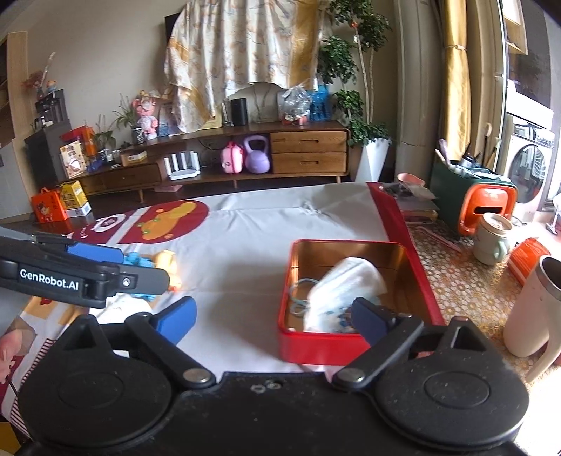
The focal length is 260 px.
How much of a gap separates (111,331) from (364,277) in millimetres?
326

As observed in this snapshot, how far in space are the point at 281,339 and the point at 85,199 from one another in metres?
2.32

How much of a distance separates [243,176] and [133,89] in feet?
4.07

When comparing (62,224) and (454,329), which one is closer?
(454,329)

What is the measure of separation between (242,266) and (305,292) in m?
0.13

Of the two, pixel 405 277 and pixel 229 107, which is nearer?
pixel 405 277

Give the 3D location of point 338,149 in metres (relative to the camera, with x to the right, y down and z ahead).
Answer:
(0.404, -0.571, 1.589)

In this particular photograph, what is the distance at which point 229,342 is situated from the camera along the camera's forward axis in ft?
1.04

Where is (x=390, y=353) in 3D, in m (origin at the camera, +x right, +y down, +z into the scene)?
(0.035, 0.035, 0.068)

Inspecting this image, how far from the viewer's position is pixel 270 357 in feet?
0.97

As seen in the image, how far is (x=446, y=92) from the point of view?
1.08 metres

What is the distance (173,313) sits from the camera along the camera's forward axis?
0.11 m

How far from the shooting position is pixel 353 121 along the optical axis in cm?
155.2

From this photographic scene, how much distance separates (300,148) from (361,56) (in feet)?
2.53

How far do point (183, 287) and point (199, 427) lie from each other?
39.6cm

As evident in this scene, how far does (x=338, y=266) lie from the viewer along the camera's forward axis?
364 millimetres

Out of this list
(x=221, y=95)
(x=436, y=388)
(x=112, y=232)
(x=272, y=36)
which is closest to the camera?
(x=436, y=388)

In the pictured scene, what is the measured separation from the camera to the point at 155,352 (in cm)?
6.7

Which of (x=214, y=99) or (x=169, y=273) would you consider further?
(x=214, y=99)

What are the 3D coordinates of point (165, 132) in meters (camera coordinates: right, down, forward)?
(-0.869, -0.841, 1.818)

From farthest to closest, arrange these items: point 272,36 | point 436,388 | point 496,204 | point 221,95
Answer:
point 221,95 → point 272,36 → point 496,204 → point 436,388

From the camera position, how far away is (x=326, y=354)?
0.26 meters

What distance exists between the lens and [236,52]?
1.45 metres
